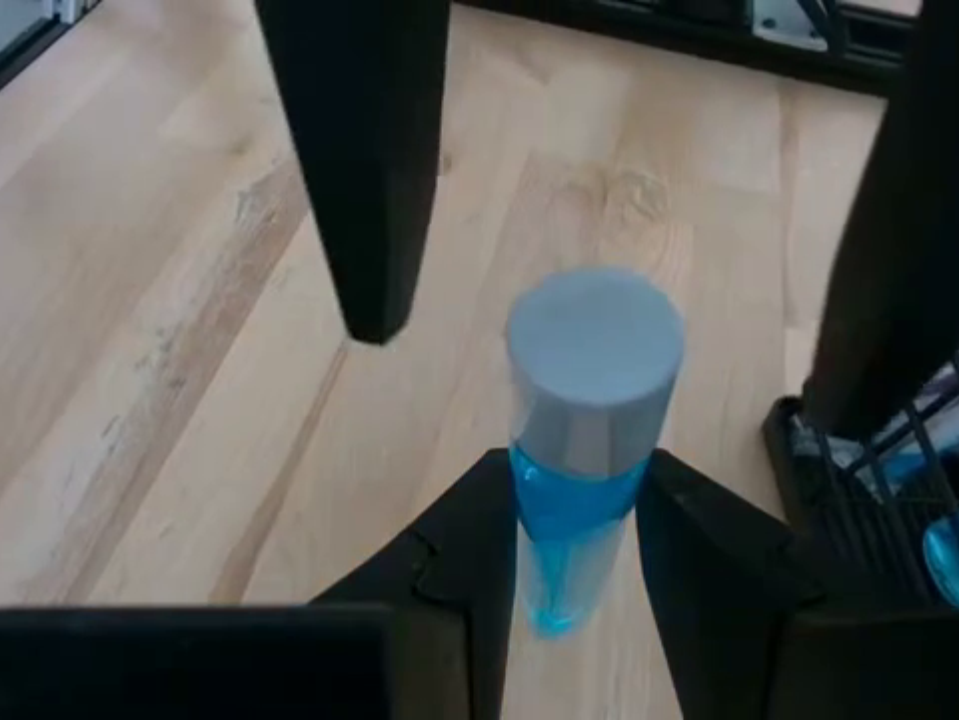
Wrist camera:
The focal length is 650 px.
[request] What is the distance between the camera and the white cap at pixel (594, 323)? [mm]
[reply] roughly 79 millimetres
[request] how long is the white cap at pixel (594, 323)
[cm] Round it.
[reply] roughly 3 centimetres
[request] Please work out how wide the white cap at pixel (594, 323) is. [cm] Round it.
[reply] roughly 2 centimetres
